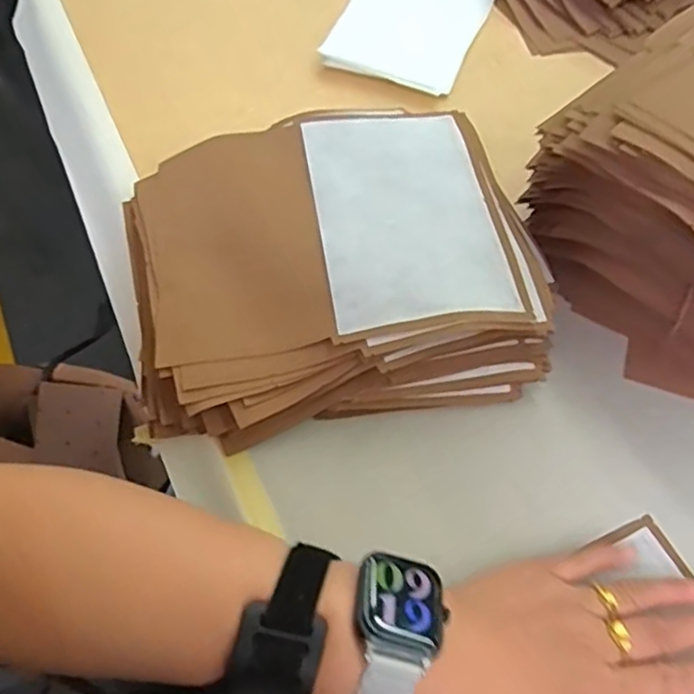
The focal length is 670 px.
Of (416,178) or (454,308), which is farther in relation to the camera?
(416,178)

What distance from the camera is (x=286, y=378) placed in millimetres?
385

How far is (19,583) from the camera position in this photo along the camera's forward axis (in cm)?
27.8

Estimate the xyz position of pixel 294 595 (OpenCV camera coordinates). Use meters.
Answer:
(-0.022, 0.105, 0.286)

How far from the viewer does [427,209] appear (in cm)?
43.0

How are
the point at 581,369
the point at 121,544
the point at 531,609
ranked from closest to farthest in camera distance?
the point at 121,544 < the point at 531,609 < the point at 581,369

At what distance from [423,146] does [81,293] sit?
40.17 inches

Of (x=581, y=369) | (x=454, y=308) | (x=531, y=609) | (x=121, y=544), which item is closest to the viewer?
(x=121, y=544)

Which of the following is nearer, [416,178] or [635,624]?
[635,624]

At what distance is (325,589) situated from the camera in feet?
0.965

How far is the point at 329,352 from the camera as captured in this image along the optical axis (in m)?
0.385

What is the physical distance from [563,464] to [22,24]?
0.653m

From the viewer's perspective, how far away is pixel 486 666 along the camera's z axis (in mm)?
302

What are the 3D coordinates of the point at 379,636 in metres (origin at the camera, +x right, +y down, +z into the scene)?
(0.013, 0.118, 0.278)

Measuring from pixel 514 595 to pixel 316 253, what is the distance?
21.8 centimetres

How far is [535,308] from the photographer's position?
39.6cm

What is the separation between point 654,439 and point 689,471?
26 millimetres

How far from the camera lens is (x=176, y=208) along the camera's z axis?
1.495 feet

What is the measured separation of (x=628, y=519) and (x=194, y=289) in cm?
28.9

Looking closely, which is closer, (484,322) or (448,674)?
(448,674)

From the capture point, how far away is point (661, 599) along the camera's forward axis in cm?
35.2

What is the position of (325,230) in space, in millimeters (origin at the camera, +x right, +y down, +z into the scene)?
(-14, -73, 417)

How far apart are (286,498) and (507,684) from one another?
0.154 m
